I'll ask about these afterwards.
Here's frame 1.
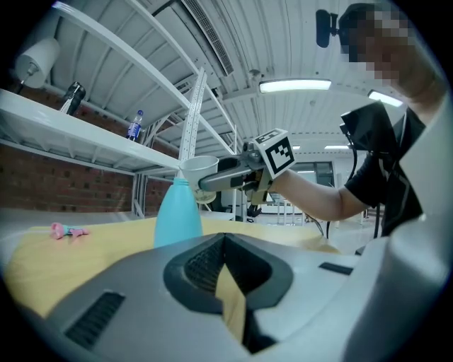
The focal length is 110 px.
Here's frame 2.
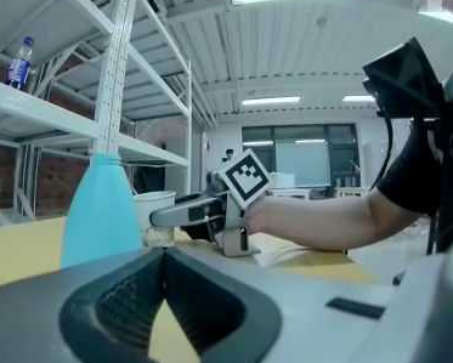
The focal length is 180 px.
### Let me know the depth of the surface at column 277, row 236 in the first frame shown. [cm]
about 25.7 centimetres

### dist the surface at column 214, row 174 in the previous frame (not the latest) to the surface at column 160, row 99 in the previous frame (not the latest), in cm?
about 72.6 centimetres

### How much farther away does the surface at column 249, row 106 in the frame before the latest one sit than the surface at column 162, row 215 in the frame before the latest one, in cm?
about 198.9 centimetres

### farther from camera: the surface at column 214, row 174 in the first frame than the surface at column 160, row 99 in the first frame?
no

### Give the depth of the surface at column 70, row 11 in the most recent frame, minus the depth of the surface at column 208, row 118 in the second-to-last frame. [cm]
-94.9 centimetres

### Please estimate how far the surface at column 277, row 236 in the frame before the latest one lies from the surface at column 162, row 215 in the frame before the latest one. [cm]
about 28.3 centimetres

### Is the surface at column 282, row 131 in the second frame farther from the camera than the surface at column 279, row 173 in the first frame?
yes

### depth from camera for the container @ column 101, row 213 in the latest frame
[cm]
about 12.4 centimetres

